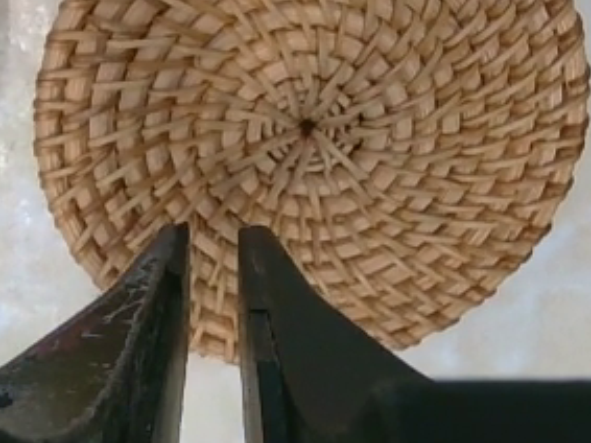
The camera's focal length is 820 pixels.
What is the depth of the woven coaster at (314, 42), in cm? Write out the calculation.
True size ≈ 10.5 cm
Opposite edges: (35, 115), (585, 75)
Size in pixels = √((585 - 35)² + (115 - 75)²) = 551 px
Depth = focal length · true size / size in pixels = 820 · 10.5 / 551 = 15.6 cm
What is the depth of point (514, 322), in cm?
17.9
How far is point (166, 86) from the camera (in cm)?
15.3
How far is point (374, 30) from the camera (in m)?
0.152
